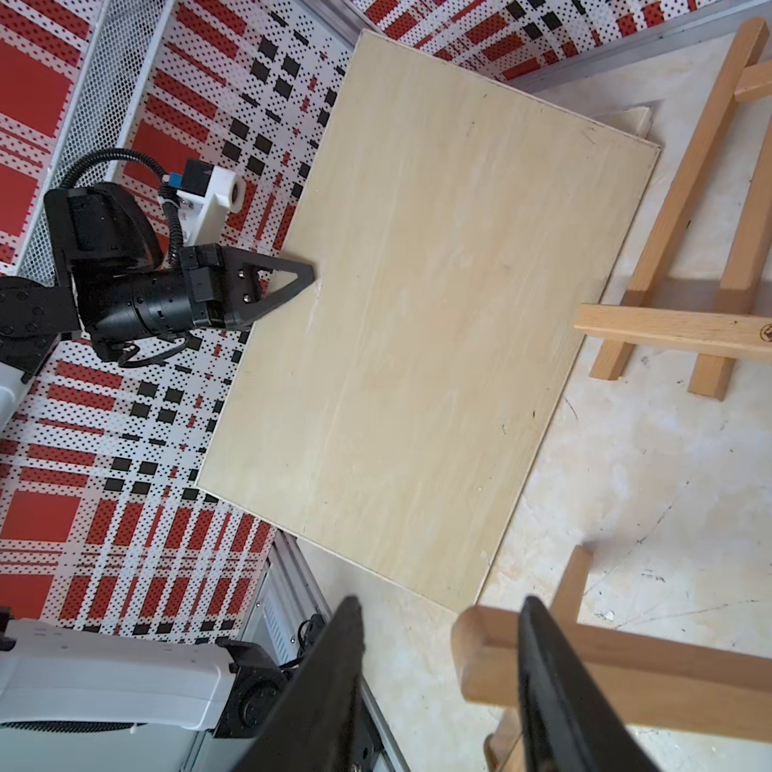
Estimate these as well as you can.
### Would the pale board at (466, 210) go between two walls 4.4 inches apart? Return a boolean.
false

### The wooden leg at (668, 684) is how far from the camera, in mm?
122 millimetres

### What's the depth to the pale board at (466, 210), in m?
0.412 metres

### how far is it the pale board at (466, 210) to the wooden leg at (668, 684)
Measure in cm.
37.1 centimetres

